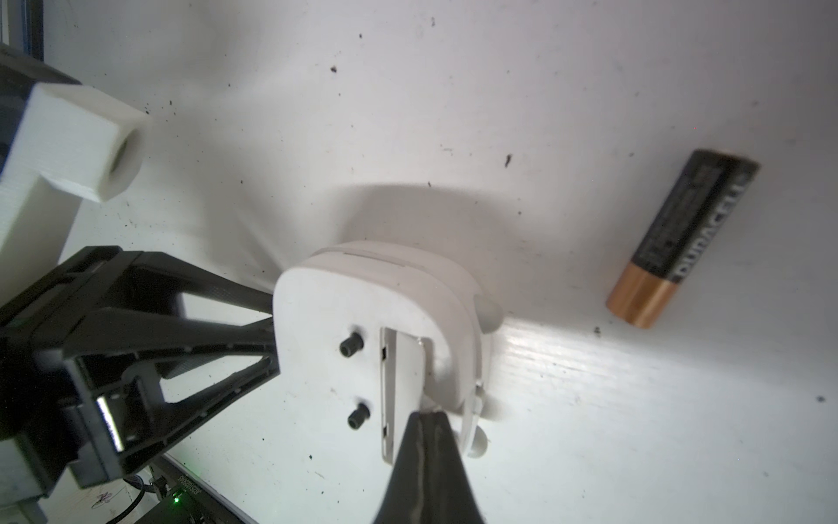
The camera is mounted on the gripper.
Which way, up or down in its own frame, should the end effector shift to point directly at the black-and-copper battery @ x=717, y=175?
Up.
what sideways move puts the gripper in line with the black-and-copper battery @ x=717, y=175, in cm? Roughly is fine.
Right: 7 centimetres.
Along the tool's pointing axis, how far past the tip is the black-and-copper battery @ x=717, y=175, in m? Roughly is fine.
About 0.01 metres.
